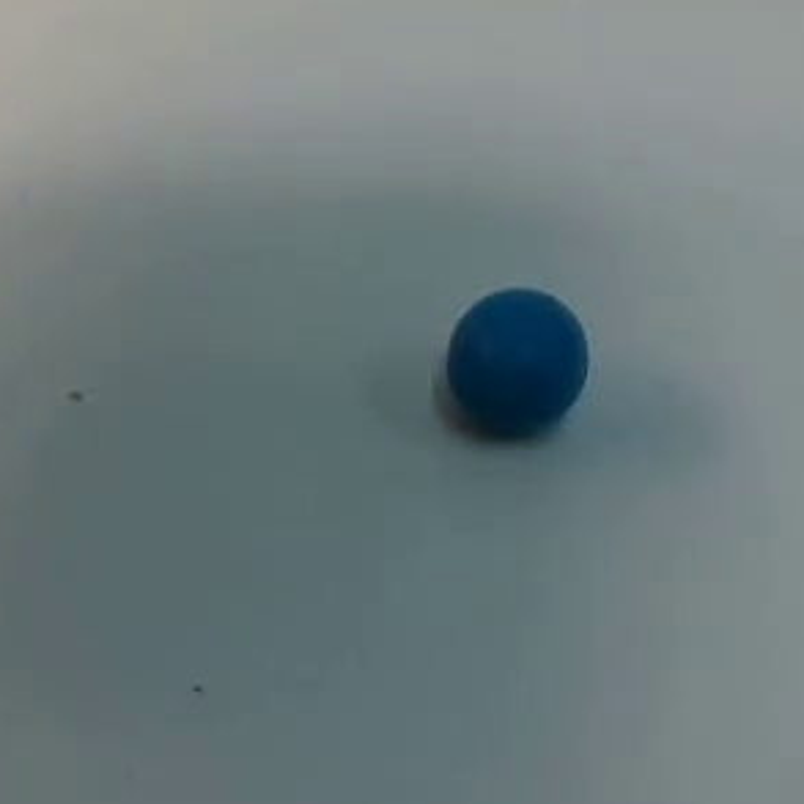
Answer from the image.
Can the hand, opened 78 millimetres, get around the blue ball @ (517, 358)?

yes

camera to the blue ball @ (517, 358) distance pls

49.5 centimetres

